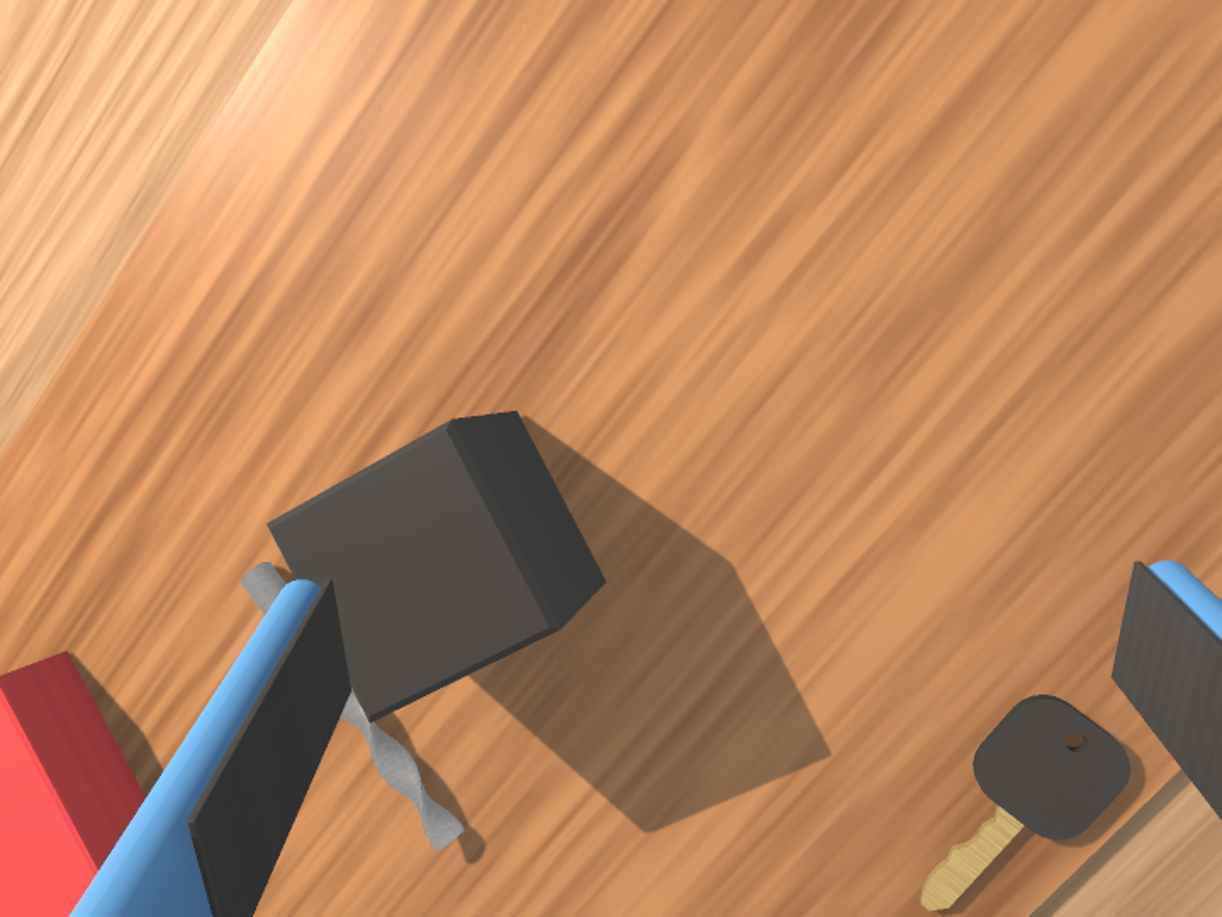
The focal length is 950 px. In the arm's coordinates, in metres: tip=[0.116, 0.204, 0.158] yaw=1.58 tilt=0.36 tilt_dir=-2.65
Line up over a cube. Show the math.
Cube: at (442, 557)
Where the gripper would land: (758, 524)
Offset right in the image ≈ -0.052 m
Offset up in the image ≈ -0.001 m
Image right, in the arm's axes = (cos(yaw), sin(yaw)) = (cos(1.58), sin(1.58)) = (-0.009, 1.000)
Image up, in the arm's axes = (-sin(yaw), cos(yaw)) = (-1.000, -0.009)
Move = offset right · image right + offset up · image up = -0.052 · (-0.009, 1.000) + (-0.001) · (-1.000, -0.009) = (0.001, -0.052) m
Target = tip + move = (0.116, 0.204) + (0.001, -0.052) = (0.117, 0.152) m
Length of the move = √(0.001² + (-0.052)²) = 0.052 m
Already lined up (within 0.02 m)? 0.052 ≥ 0.02, so no
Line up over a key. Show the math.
Key: at (1034, 787)
Where the gripper would land: (758, 524)
Offset right in the image ≈ 0.054 m
Offset up in the image ≈ -0.051 m
Image right, in the arm's axes = (cos(yaw), sin(yaw)) = (cos(1.58), sin(1.58)) = (-0.009, 1.000)
Image up, in the arm's axes = (-sin(yaw), cos(yaw)) = (-1.000, -0.009)
Move = offset right · image right + offset up · image up = 0.054 · (-0.009, 1.000) + (-0.051) · (-1.000, -0.009) = (0.051, 0.054) m
Target = tip + move = (0.116, 0.204) + (0.051, 0.054) = (0.167, 0.258) m
Length of the move = √(0.051² + 0.054²) = 0.074 m
Already lined up (within 0.02 m)? 0.074 ≥ 0.02, so no
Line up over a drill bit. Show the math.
Drill bit: at (377, 739)
Where the gripper would land: (758, 524)
Offset right in the image ≈ -0.083 m
Offset up in the image ≈ -0.048 m
Image right, in the arm's axes = (cos(yaw), sin(yaw)) = (cos(1.58), sin(1.58)) = (-0.009, 1.000)
Image up, in the arm's axes = (-sin(yaw), cos(yaw)) = (-1.000, -0.009)
Move = offset right · image right + offset up · image up = -0.083 · (-0.009, 1.000) + (-0.048) · (-1.000, -0.009) = (0.049, -0.083) m
Target = tip + move = (0.116, 0.204) + (0.049, -0.083) = (0.165, 0.121) m
Length of the move = √(0.049² + (-0.083)²) = 0.096 m
Already lined up (within 0.02 m)? 0.096 ≥ 0.02, so no
